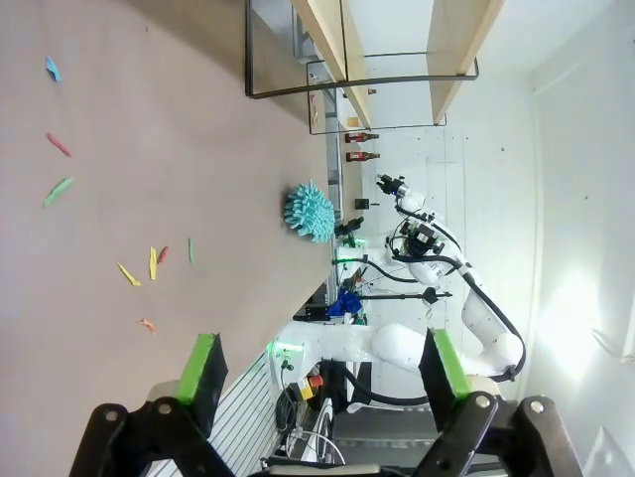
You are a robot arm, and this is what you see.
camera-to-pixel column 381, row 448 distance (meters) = 2.2
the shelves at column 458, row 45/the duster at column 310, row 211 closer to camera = shelves
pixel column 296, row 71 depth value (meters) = 0.8
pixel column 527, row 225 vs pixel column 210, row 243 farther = pixel column 527, row 225
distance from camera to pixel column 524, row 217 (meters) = 2.4
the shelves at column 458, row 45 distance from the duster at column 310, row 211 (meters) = 0.4
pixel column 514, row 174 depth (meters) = 2.4
